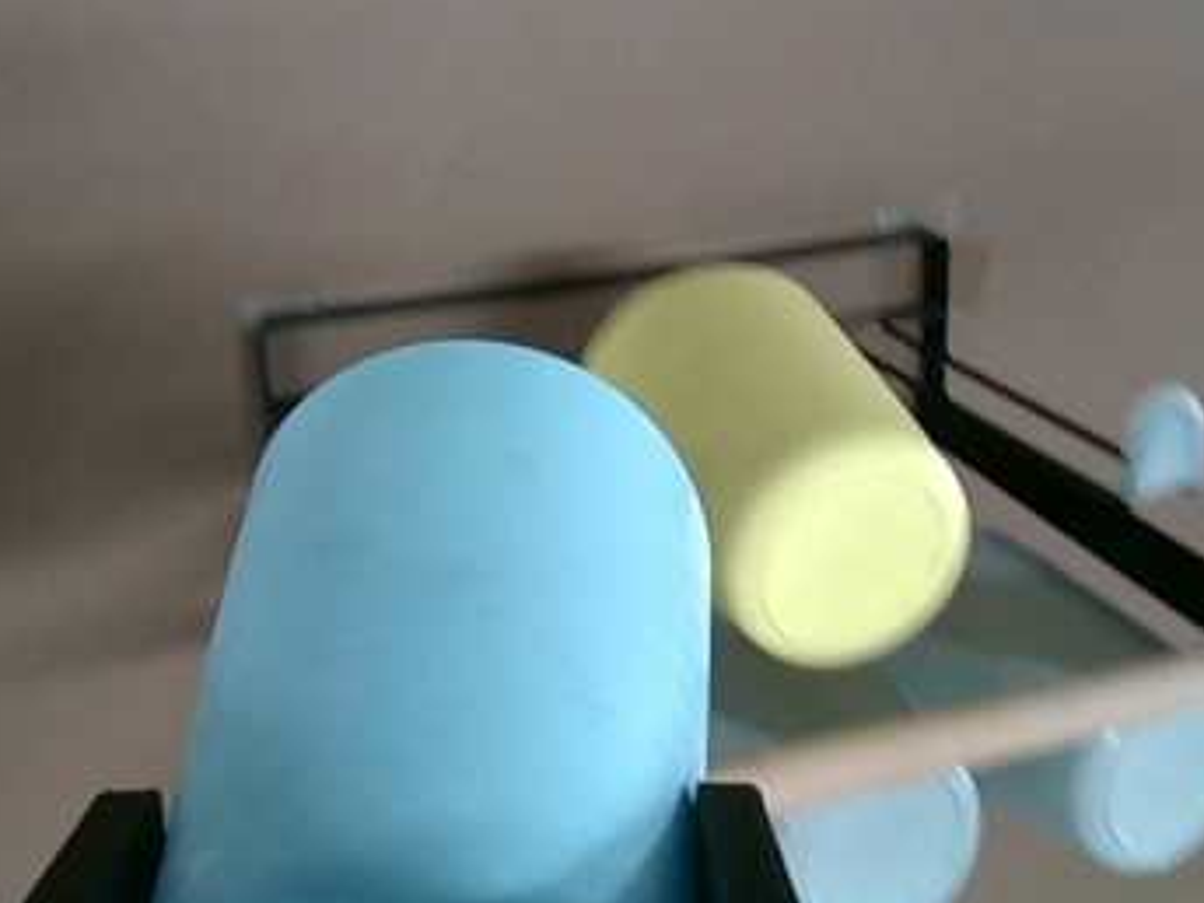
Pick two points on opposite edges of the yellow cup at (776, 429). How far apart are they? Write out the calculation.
Real size ~ 10.7 cm
Endpoints: (690, 270), (894, 645)
Size in the image = sqrt((894 - 690)**2 + (645 - 270)**2) = 427 px
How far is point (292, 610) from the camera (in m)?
0.15
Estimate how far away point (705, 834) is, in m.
0.14
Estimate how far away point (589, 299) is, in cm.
43.2
